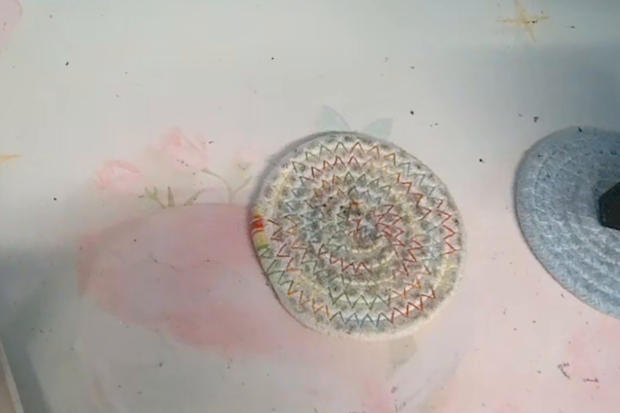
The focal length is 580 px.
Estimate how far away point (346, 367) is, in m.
0.26
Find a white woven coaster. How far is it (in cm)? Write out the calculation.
Position in the image: (357, 232)
Edge pixels: (250, 234), (462, 234)
Size in the image = 462 − 250 = 212 px
True size ≈ 10.6 cm
Depth = focal length × true size / size in the image = 580 × 10.6 / 212 = 29.0 cm
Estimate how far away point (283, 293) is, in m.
0.27
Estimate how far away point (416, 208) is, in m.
0.29
